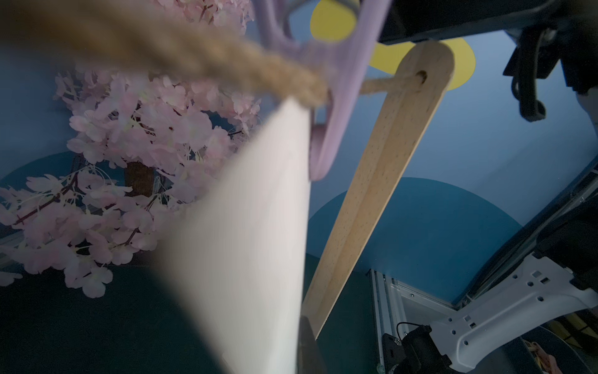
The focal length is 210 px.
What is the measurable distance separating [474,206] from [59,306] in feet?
2.952

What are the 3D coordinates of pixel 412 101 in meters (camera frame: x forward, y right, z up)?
(0.114, 0.064, 0.050)

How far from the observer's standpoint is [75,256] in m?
0.219

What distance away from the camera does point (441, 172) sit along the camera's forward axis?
52.1cm

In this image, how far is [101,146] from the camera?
0.939 ft

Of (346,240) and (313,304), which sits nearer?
(346,240)

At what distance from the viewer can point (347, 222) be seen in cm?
16.1

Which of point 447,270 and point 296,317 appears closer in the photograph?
point 296,317

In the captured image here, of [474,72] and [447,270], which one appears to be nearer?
[474,72]

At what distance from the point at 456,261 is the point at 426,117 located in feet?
2.260

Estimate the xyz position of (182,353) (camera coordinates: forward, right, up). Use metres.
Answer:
(0.352, -0.192, -0.245)

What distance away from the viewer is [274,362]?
65 mm

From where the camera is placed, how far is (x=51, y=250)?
8.37 inches

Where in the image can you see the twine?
(226, 64)

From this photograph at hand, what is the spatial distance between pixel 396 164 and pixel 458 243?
633 mm

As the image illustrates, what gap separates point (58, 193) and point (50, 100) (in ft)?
0.664

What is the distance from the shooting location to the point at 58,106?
13.29 inches

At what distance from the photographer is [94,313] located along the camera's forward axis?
359 mm
